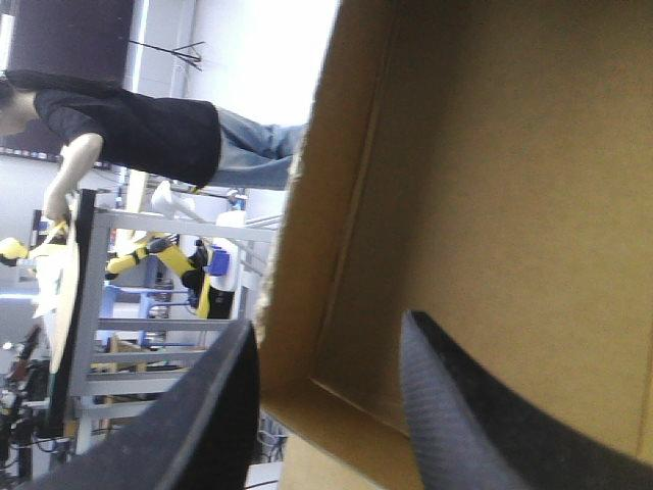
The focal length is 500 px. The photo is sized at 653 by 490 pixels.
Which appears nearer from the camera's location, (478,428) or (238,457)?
(478,428)

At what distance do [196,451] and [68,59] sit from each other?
4.093m

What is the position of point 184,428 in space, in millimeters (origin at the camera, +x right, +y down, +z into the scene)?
(-20, 30, 74)

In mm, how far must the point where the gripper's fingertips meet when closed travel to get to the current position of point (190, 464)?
58

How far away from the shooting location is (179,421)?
76 millimetres

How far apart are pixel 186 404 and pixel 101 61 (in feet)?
13.492

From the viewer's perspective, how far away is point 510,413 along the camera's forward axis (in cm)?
7.5

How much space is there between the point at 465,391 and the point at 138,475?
0.050m

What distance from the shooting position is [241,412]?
99mm

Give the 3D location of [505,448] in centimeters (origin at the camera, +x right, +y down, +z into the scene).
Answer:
(2.4, 3.0, 6.6)

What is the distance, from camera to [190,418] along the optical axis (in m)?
0.077

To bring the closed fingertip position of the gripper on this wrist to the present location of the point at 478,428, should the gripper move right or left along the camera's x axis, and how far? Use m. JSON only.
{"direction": "right", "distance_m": 0.020}

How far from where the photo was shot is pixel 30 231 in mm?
3537

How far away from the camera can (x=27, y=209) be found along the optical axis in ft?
11.620

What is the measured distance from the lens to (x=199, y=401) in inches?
3.19

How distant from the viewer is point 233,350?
0.321 feet

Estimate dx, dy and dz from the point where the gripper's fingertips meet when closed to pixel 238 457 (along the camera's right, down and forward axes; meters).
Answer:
(-0.018, 0.014, -0.023)

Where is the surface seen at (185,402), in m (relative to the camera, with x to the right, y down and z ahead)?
(-0.022, 0.029, 0.081)

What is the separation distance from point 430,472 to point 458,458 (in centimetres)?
2.3

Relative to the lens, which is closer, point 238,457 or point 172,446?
point 172,446

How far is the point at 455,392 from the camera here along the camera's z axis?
0.269 ft
